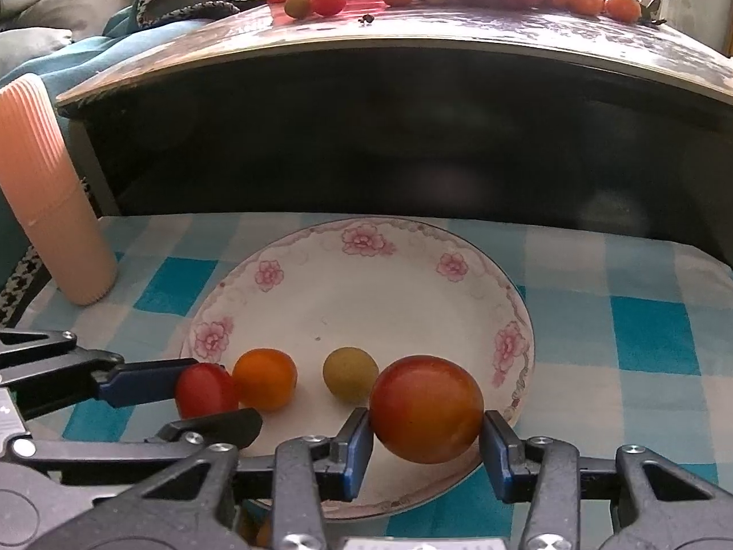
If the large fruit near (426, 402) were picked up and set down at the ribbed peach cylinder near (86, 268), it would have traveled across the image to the left.
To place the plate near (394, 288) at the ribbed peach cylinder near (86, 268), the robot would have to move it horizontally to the left in the image.
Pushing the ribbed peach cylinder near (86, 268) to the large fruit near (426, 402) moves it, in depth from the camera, closer
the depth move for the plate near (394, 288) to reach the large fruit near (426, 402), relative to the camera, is closer
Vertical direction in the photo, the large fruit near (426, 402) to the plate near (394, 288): up.
